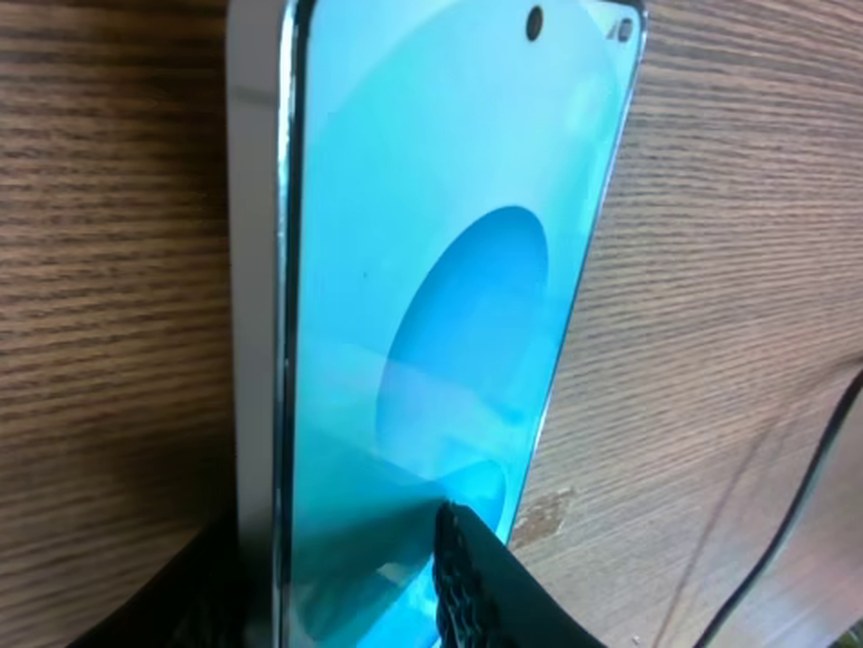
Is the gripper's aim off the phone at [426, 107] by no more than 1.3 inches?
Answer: No.
